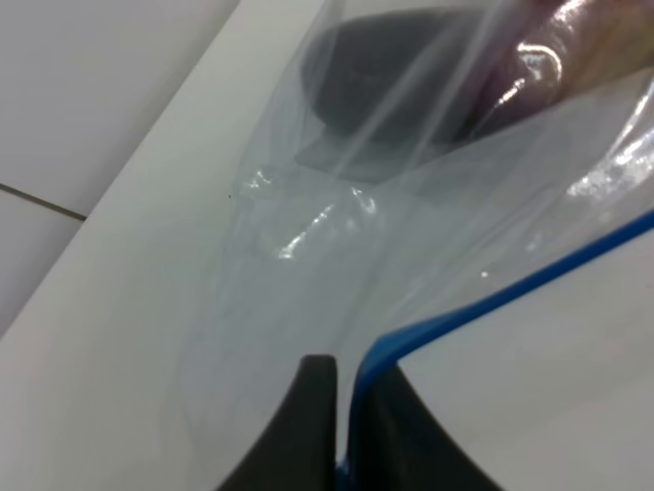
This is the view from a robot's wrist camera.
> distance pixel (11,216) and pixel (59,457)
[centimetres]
around 14.4 cm
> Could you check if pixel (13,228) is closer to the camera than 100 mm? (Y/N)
N
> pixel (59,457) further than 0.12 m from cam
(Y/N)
Y
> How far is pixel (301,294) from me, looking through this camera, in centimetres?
around 25.0 cm
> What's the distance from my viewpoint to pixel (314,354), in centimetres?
around 24.0 cm
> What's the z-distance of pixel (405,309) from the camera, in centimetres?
around 22.9 cm
